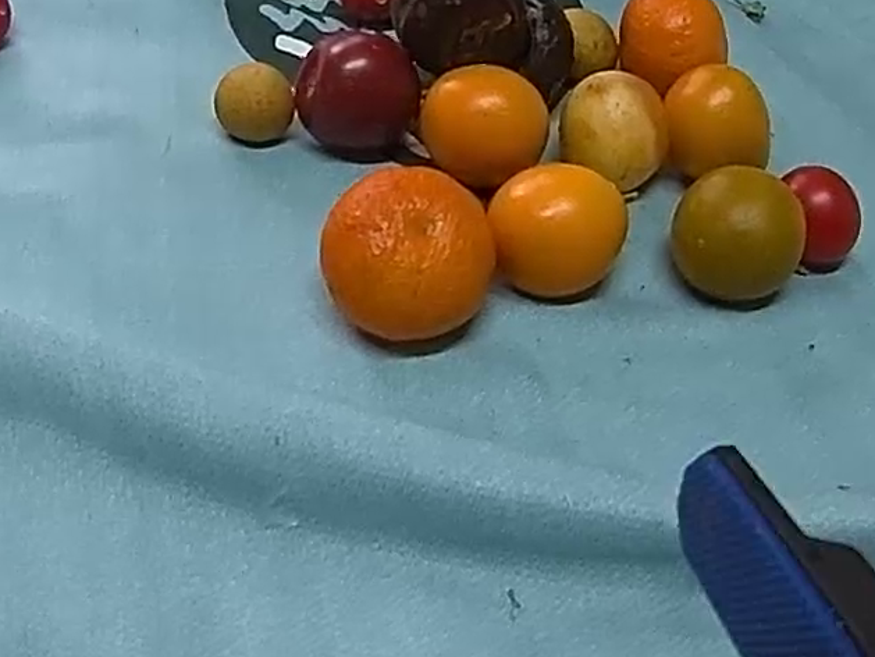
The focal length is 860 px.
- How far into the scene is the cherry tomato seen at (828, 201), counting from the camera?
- 22.7 cm
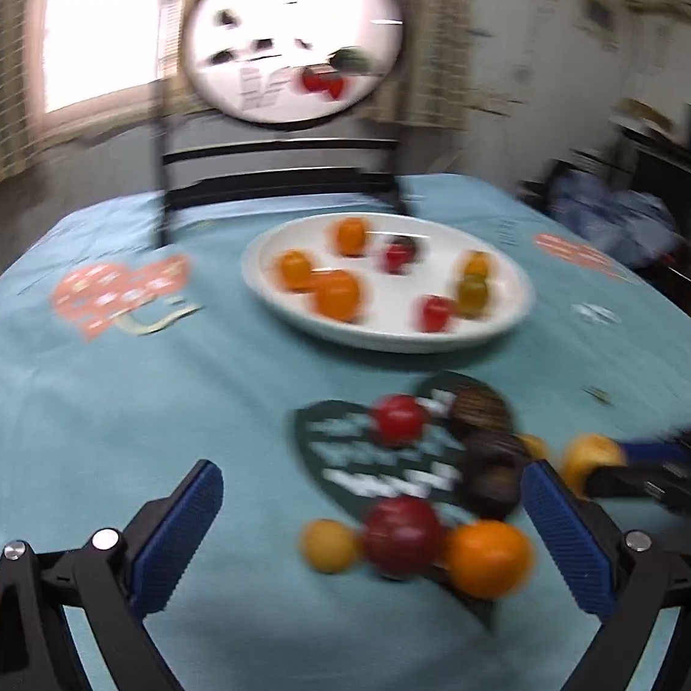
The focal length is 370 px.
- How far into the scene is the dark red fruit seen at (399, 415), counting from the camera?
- 20.2 cm
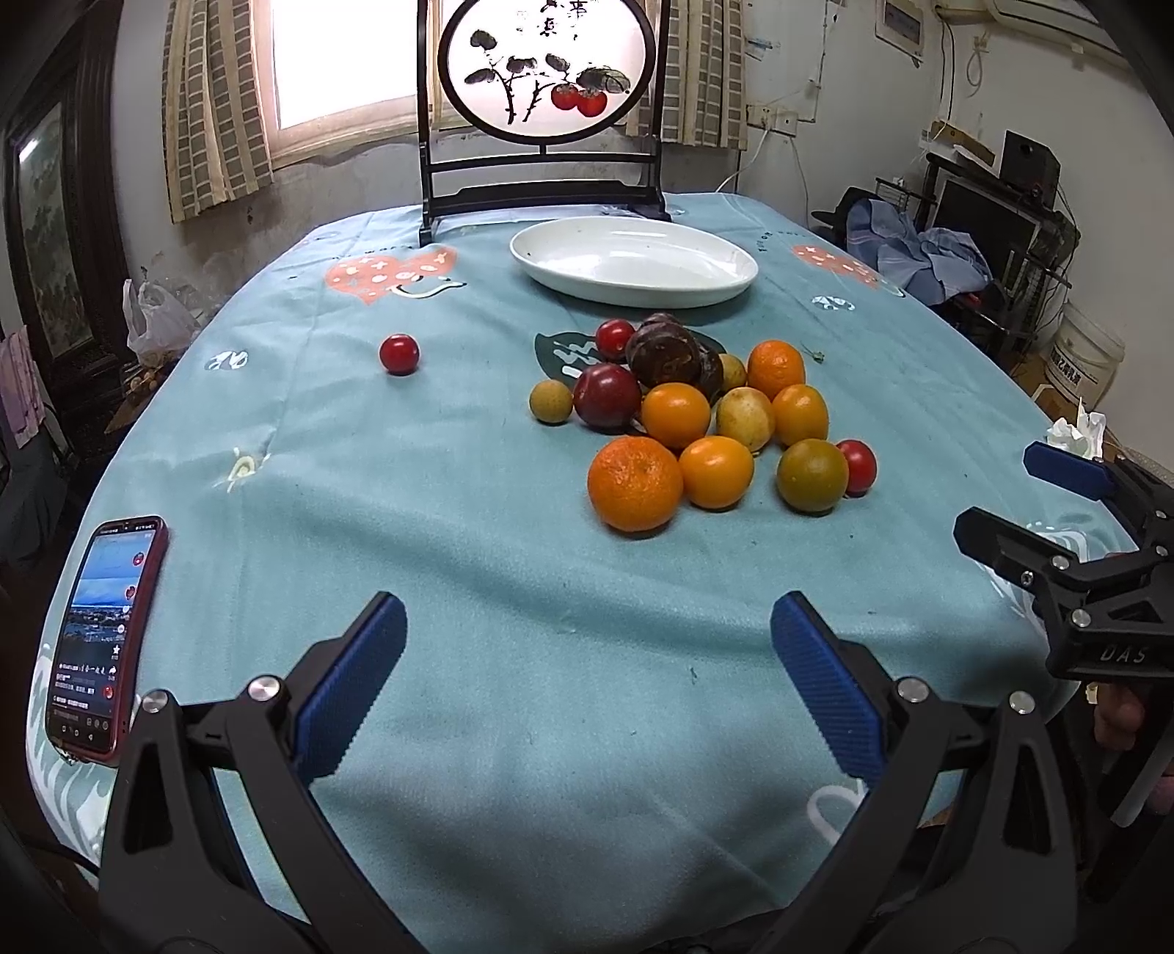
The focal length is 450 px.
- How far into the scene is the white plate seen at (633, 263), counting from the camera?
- 46.2 cm
